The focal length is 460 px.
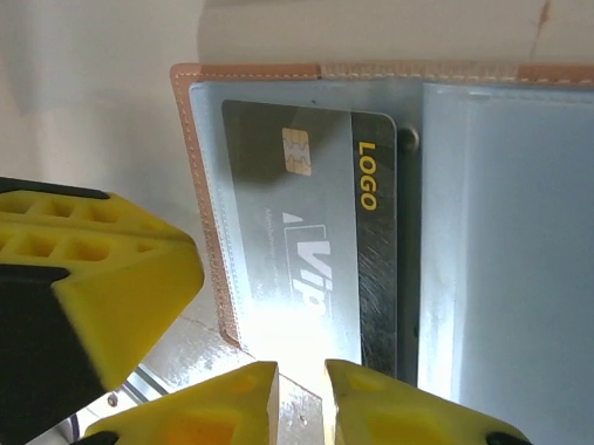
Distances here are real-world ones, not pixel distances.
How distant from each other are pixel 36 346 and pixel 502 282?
106mm

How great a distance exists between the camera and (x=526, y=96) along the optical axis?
7.9cm

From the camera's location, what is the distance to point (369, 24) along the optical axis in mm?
94

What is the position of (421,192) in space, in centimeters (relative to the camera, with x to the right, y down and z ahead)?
(2.6, -0.6, 9.5)

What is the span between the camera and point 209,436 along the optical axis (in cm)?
7.3

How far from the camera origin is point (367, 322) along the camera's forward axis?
12.0 cm

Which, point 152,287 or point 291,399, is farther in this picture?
point 291,399

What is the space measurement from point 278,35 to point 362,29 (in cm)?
2.5

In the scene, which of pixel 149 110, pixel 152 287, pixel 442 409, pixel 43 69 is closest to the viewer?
pixel 442 409

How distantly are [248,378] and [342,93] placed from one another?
0.061m

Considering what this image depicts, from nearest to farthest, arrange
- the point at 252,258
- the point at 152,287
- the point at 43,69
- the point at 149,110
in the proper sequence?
1. the point at 152,287
2. the point at 252,258
3. the point at 149,110
4. the point at 43,69

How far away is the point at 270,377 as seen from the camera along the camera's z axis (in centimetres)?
8.2

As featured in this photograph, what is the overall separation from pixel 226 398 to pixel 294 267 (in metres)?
0.060

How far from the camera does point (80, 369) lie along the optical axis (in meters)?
0.113

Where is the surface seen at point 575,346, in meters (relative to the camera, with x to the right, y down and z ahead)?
(0.054, 0.024, 0.088)

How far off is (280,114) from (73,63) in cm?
13.5

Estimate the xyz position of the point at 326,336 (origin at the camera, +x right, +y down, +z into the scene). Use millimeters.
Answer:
(9, 34, 136)

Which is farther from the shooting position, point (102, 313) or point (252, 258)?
point (252, 258)

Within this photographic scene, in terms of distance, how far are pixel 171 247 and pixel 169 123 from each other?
5.6cm

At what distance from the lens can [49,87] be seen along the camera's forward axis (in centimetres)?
22.6

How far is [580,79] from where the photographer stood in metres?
0.072

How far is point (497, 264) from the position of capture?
93mm

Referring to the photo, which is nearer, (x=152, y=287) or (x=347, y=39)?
(x=347, y=39)
